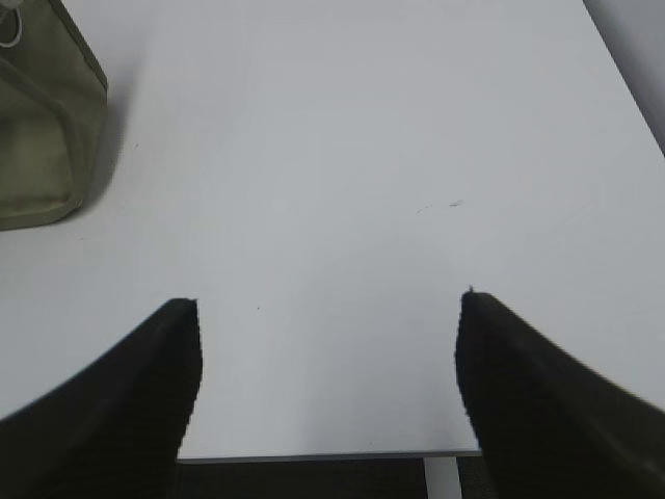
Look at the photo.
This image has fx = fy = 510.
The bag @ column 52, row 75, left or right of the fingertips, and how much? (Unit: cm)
Left: 20.8 cm.
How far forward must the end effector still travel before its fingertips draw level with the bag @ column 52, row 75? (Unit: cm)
31.7 cm.
